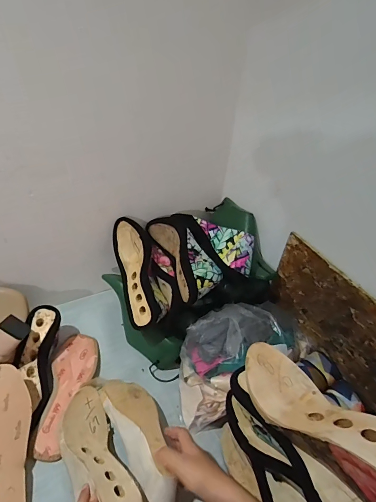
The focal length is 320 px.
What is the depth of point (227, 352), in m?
0.552
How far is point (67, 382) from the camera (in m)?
0.596
